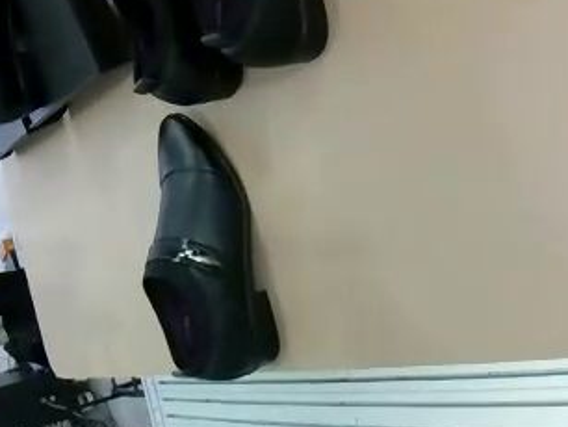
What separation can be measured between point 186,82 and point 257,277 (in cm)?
20.3

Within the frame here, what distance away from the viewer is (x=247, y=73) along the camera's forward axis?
0.631 metres

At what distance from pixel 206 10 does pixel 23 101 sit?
0.392m

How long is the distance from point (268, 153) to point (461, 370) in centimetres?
29.1

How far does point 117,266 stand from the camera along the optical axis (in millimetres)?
878

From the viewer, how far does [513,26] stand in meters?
0.428

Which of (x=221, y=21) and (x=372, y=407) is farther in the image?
(x=372, y=407)

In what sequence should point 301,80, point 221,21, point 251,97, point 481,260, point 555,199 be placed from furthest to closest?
point 251,97, point 301,80, point 221,21, point 481,260, point 555,199

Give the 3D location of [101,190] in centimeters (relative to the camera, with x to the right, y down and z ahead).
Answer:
(-24.3, -3.4, 88.0)

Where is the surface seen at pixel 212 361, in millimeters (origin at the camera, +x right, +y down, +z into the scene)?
(-67, 138, 622)

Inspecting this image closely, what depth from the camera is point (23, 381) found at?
3129 millimetres

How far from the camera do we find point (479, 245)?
47.2 centimetres

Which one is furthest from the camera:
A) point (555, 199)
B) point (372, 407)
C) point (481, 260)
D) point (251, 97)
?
point (372, 407)

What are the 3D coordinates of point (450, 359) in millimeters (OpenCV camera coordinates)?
(129, 110, 503)

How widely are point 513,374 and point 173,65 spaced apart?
427 millimetres

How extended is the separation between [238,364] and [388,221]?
0.211m

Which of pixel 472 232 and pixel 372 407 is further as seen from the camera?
pixel 372 407

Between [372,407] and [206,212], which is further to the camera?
[372,407]

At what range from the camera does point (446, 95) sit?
0.476 metres

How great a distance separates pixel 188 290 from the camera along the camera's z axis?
625mm

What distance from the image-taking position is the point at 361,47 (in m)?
0.528

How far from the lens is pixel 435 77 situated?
1.577 feet

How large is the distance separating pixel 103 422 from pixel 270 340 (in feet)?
9.354
